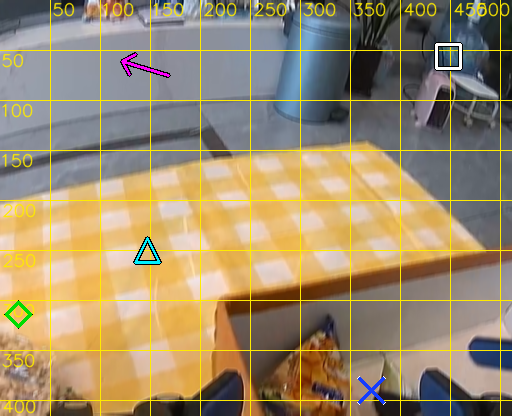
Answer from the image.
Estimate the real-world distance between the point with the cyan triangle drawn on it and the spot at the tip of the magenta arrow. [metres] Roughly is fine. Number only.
1.14
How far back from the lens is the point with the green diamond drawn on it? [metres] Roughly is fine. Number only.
0.31
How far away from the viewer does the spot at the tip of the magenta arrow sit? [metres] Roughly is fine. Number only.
1.32
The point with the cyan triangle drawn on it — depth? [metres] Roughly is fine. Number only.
0.38
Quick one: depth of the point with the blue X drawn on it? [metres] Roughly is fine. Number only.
0.29
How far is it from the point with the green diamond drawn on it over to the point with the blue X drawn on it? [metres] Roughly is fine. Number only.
0.29
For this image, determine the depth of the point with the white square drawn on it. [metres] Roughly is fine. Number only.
1.94
